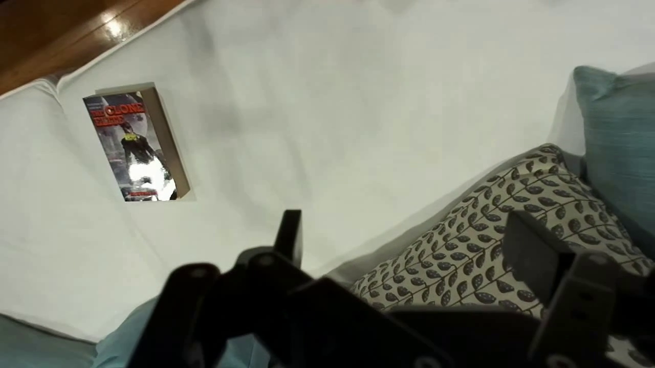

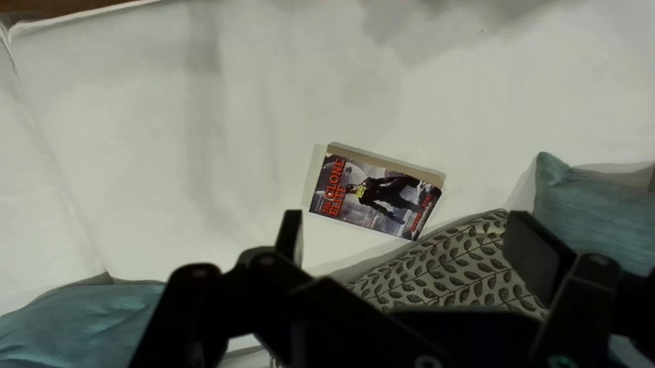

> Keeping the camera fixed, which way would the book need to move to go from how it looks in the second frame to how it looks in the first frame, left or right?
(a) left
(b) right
a
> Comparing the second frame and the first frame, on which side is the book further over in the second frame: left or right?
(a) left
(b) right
b
